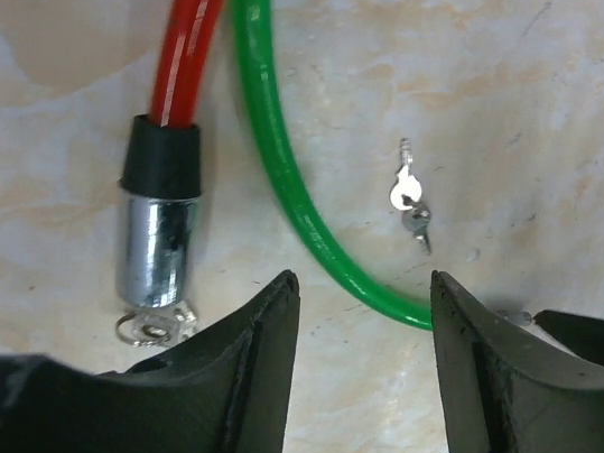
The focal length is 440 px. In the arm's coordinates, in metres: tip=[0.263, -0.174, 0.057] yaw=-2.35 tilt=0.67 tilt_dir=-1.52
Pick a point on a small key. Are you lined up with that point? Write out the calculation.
Small key: pixel (407, 192)
Where the gripper would land if lowered straight down: (323, 241)
Gap right in the image ~ 0.045 m
Gap up in the image ~ 0.011 m
Image right, in the arm's axes = (cos(yaw), sin(yaw)) = (cos(-2.35), sin(-2.35)) = (-0.703, -0.711)
Image up, in the arm's axes = (-sin(yaw), cos(yaw)) = (0.711, -0.703)
Move = gap right * image right + gap up * image up = 0.045 * (-0.703, -0.711) + 0.011 * (0.711, -0.703) = (-0.024, -0.040) m
Target = tip + move = (0.263, -0.174) + (-0.024, -0.040) = (0.239, -0.214) m
Length of the move = sqrt((-0.024)**2 + (-0.040)**2) = 0.047 m
Lined up (within 0.02 m)? 0.047 >= 0.02, so no
